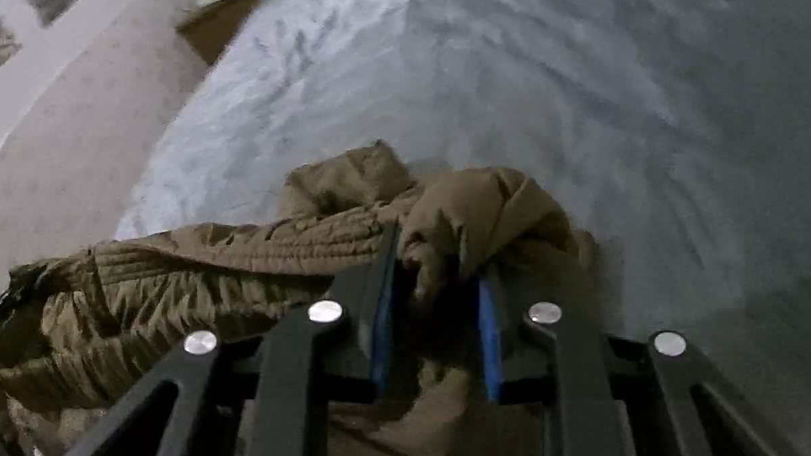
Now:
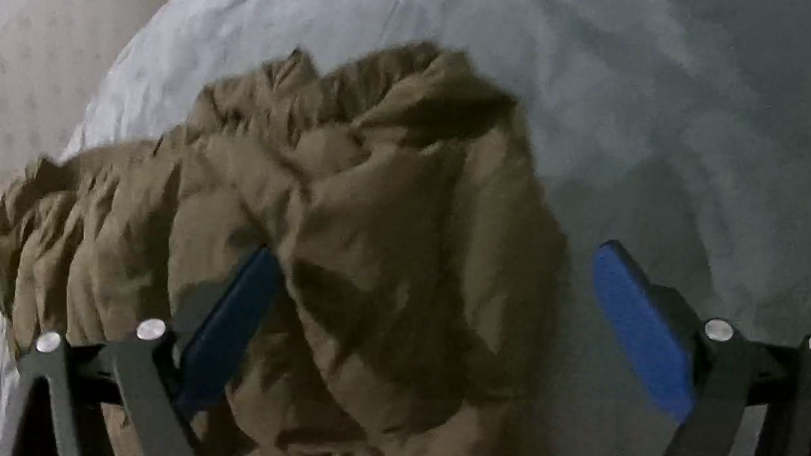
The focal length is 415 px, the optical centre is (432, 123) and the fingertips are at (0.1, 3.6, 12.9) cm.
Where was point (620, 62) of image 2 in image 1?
[621, 123]
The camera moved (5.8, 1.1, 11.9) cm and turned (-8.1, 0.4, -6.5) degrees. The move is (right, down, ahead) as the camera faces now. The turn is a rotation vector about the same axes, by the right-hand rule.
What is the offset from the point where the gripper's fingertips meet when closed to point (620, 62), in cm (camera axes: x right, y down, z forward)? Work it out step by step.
In image 1: (621, 123)
Lens distortion: too large to triangulate
Depth ≈ 29.4 cm
Right of the camera ≈ 14.5 cm
Down from the camera ≈ -4.7 cm
From the fingertips = (right, down, depth) - fingertips = (14.5, -4.7, 29.4) - (0.1, 3.6, 12.9) = (14.4, -8.3, 16.5) cm
If I closed now, would that point be between the fingertips? no
